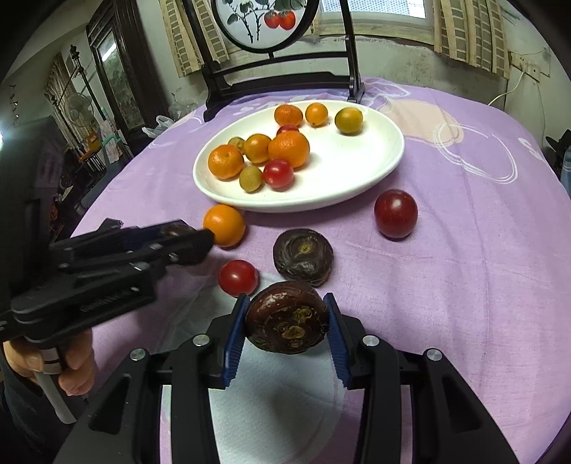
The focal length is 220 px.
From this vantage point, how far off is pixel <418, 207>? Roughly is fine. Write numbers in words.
Seven inches
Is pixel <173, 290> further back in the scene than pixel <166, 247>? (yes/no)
Yes
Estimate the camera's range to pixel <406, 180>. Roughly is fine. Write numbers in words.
Eight inches
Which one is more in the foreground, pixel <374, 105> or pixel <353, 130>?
Pixel <353, 130>
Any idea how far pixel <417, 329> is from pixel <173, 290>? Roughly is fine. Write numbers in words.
Eight inches
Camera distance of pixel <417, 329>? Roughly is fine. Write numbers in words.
Five inches
